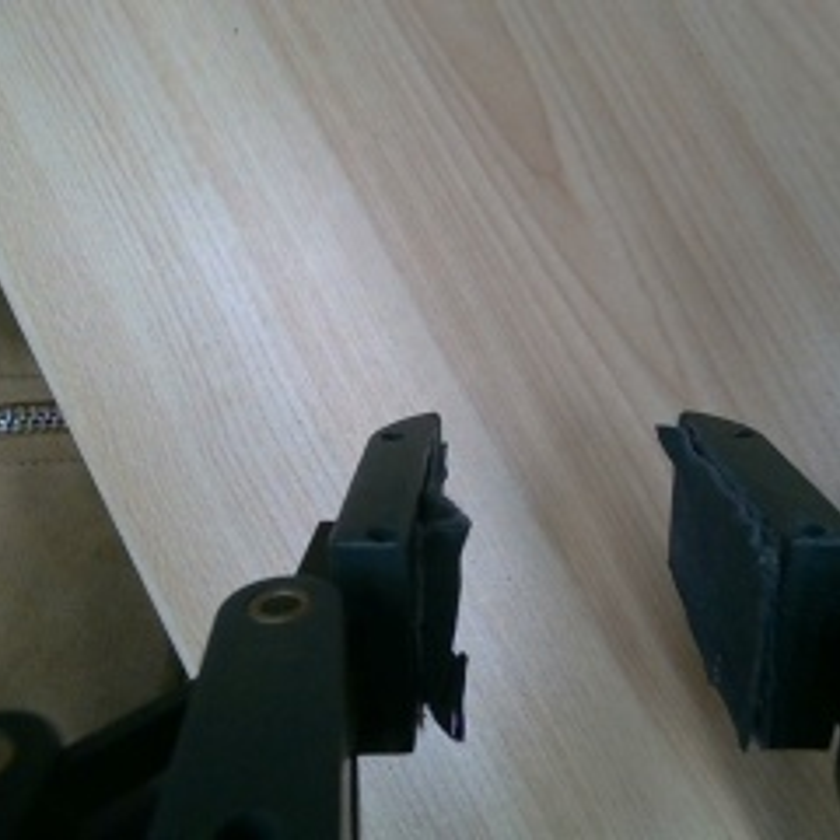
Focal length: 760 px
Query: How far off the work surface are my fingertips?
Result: 43 millimeters
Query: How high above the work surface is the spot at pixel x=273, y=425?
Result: 0 millimeters
